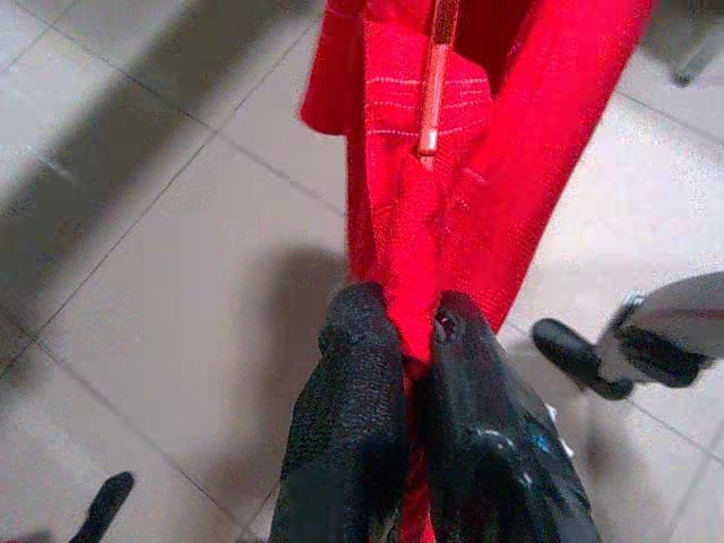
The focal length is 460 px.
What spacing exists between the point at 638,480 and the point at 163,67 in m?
1.222

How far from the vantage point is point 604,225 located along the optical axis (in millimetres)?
861

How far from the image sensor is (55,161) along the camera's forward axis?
3.133 ft

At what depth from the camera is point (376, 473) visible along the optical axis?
5.8 centimetres

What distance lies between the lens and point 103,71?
100.9cm

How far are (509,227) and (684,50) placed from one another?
1.157 m

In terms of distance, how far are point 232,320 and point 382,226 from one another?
0.796 metres

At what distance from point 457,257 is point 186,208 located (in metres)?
0.894

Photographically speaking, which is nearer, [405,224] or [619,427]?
[405,224]

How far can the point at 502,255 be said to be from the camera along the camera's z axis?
11.4 centimetres

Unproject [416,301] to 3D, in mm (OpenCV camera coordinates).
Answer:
(9, 5, 76)

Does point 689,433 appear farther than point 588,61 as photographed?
Yes

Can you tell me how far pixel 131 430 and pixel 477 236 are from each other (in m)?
0.865

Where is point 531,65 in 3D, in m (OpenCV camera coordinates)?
(0.039, -0.048, 0.106)

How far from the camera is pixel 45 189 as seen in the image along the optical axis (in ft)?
3.080

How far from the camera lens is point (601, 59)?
0.352 ft

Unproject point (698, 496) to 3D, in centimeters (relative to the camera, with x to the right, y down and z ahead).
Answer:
(54.1, 36.0, 73.3)

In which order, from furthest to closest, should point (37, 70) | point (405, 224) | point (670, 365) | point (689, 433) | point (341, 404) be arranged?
point (37, 70) > point (689, 433) > point (670, 365) > point (405, 224) > point (341, 404)

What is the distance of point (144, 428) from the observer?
0.801 metres

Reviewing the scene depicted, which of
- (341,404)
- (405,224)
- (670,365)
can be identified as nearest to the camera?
(341,404)

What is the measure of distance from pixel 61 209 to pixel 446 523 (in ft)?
3.534

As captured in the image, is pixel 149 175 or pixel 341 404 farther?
pixel 149 175

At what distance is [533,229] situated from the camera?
0.114m
